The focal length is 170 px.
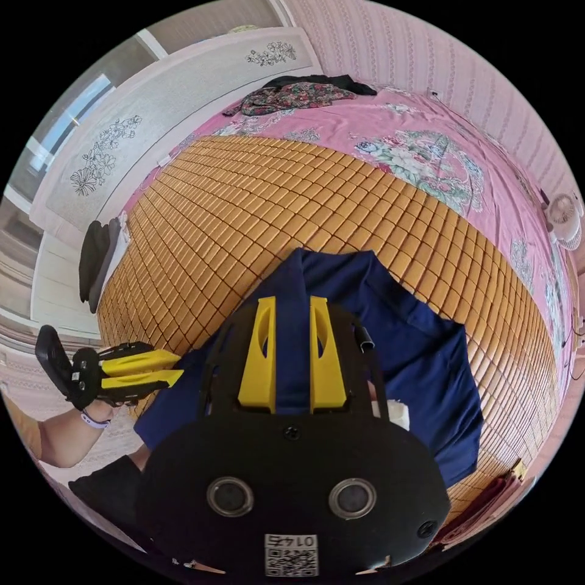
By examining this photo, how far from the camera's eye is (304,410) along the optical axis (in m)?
0.18

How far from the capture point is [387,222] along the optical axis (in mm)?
219

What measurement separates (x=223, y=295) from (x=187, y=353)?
0.11 m

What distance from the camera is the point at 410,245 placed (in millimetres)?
205

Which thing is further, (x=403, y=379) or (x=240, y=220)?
(x=240, y=220)

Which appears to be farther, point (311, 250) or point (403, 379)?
point (311, 250)

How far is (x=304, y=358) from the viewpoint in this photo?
19.7 cm

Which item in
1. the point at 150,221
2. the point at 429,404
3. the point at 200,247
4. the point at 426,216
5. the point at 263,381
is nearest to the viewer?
the point at 263,381

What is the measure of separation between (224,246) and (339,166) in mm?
263

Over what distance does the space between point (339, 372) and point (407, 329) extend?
0.542 feet

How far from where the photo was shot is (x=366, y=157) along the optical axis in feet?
0.85

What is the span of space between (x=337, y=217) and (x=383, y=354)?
0.20 m

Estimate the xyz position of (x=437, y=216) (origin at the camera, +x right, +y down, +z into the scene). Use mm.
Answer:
(240, -137, 204)

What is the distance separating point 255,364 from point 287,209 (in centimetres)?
25.2

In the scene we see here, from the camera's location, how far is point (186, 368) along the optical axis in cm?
22.0

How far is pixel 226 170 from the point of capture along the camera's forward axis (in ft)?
1.07

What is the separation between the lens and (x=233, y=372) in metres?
0.07

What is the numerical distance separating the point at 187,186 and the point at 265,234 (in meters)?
0.33

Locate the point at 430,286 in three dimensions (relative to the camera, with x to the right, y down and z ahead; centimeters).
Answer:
(18.5, -1.5, 18.6)

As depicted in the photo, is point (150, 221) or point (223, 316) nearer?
point (223, 316)

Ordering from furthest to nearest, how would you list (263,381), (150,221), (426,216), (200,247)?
(150,221)
(200,247)
(426,216)
(263,381)

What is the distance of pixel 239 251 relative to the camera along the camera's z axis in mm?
254

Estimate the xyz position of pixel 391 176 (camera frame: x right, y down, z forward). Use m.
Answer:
(0.183, -0.226, 0.239)
